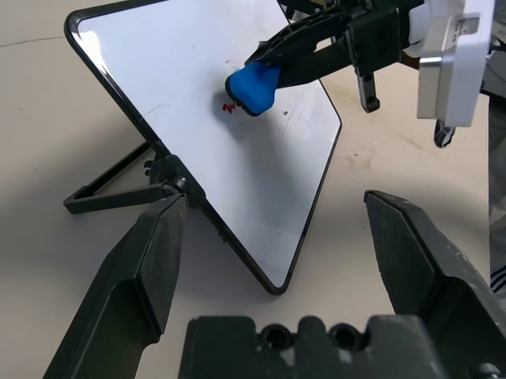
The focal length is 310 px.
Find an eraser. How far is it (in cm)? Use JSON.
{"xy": [253, 88], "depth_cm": 12.2}
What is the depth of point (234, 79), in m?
0.12
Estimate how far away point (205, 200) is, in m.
0.10
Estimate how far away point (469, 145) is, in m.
0.26
